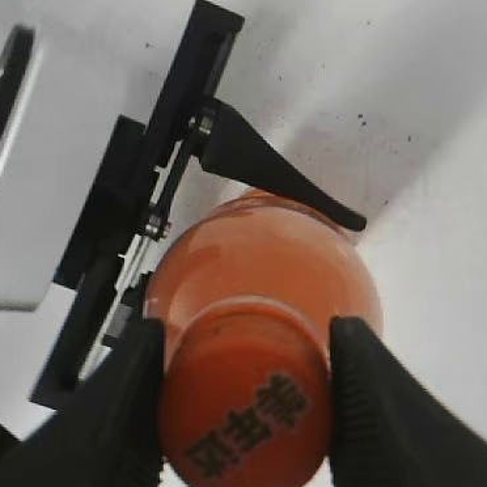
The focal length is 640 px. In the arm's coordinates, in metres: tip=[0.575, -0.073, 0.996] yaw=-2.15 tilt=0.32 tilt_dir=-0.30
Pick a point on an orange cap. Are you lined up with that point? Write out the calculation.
Orange cap: pixel (246, 419)
Spot straight below the gripper: (249, 369)
Error right in the picture ≈ 0.001 m
Error up in the picture ≈ -0.002 m
Picture right, in the arm's axes = (cos(yaw), sin(yaw)) = (cos(-2.15), sin(-2.15)) = (-0.547, -0.837)
Picture up, in the arm's axes = (-sin(yaw), cos(yaw)) = (0.837, -0.547)
Move = error right × picture right + error up × picture up = 0.001 × (-0.547, -0.837) + (-0.002) × (0.837, -0.547) = (-0.002, 0.000) m
New position = tip + move = (0.575, -0.073) + (-0.002, 0.000) = (0.573, -0.073) m
Length of the move = √((-0.002)² + 0.000²) = 0.002 m
Lined up (within 0.02 m)? 0.002 < 0.02, so yes
